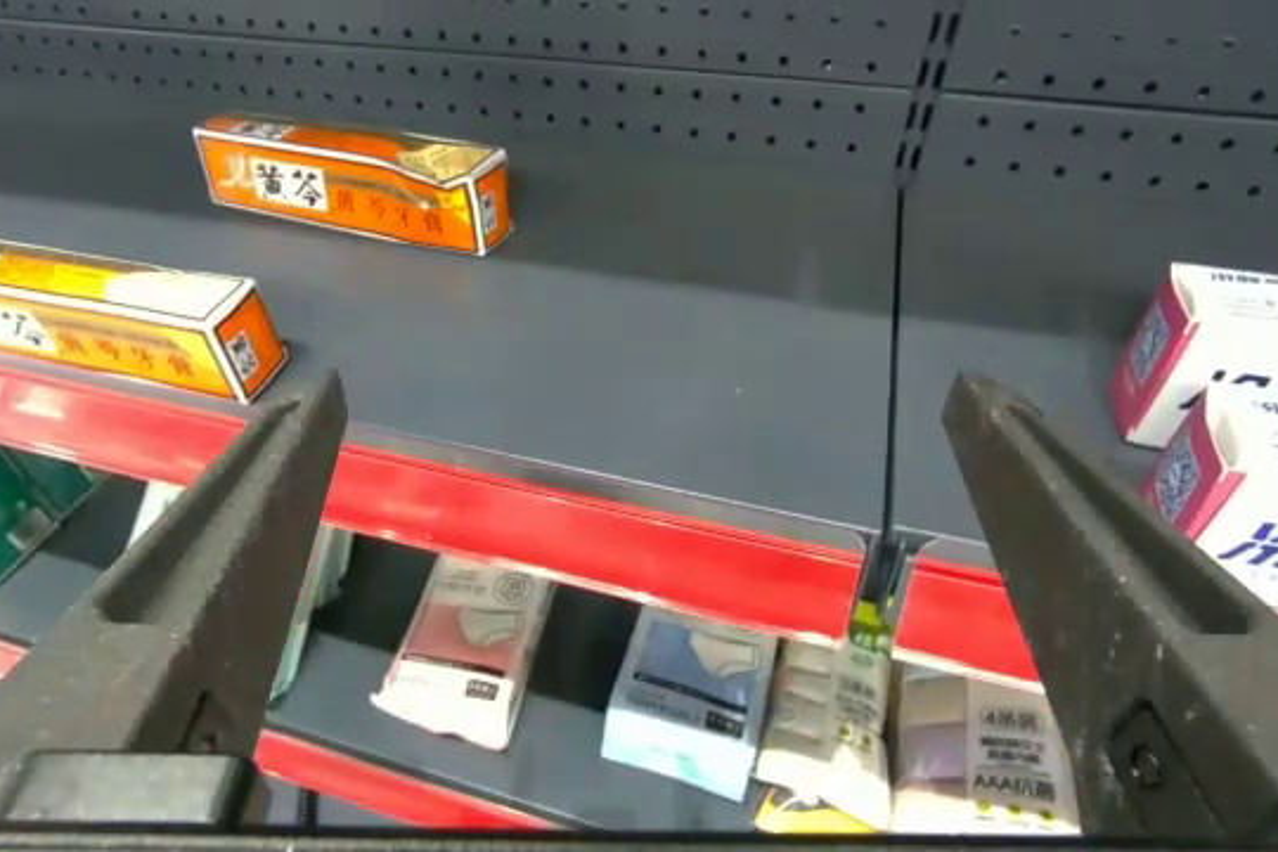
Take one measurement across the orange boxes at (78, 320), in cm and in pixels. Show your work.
Physical span ~ 5.0 cm
Edges: (69, 365), (91, 256)
Span in pixels = sqrt((91 - 69)**2 + (365 - 256)**2) = 111 px
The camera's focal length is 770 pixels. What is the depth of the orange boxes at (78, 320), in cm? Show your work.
Depth = focal length * physical span / span in pixels = 770 * 5.0 / 111 = 34.7 cm
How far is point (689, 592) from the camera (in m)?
0.305
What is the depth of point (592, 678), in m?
0.682
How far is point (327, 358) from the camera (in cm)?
35.8
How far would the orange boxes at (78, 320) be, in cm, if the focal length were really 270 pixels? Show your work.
Depth = focal length * physical span / span in pixels = 270 * 5.0 / 111 = 12.2 cm
